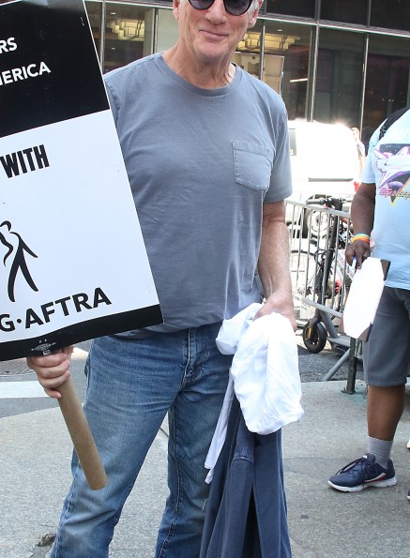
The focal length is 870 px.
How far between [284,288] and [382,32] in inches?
789

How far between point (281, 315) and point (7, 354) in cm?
84

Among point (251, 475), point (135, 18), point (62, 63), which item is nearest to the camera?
point (62, 63)

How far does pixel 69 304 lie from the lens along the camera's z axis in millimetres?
2255

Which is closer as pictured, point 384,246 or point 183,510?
point 183,510

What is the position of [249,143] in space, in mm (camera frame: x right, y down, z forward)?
(134, -411, 2658)

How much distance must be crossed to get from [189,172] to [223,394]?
71cm

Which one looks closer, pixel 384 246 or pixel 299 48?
pixel 384 246

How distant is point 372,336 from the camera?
4.44m

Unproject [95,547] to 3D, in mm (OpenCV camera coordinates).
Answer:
(-333, 814, 2619)

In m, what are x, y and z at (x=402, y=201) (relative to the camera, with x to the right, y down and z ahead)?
(0.96, -0.38, 4.23)

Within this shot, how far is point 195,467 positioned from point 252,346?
50 centimetres

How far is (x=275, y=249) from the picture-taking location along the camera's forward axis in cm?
294

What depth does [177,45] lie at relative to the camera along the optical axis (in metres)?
2.64

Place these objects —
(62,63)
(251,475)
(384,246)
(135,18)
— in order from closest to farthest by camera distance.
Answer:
(62,63) → (251,475) → (384,246) → (135,18)

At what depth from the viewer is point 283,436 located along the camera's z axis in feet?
17.1

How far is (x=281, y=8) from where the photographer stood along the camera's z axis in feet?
66.3

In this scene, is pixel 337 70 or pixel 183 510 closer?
pixel 183 510

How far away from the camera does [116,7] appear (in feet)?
60.2

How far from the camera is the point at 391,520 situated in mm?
4079

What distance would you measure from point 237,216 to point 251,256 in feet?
0.58

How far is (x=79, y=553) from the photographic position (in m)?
2.60

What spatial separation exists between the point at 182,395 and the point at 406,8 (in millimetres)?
20919
